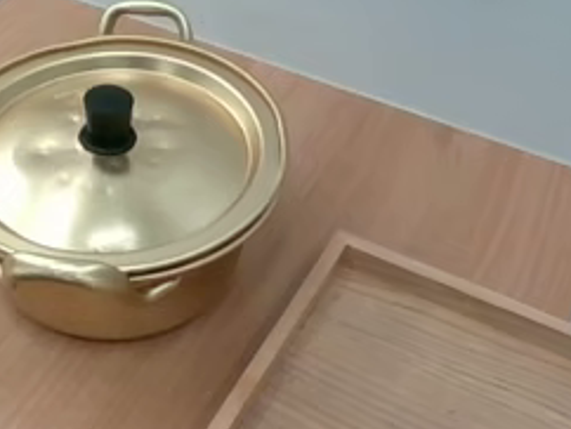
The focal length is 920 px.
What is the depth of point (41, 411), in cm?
42.4
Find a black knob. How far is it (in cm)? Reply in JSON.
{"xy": [107, 133], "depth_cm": 42.7}
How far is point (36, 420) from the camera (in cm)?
42.1
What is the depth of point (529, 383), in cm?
43.1
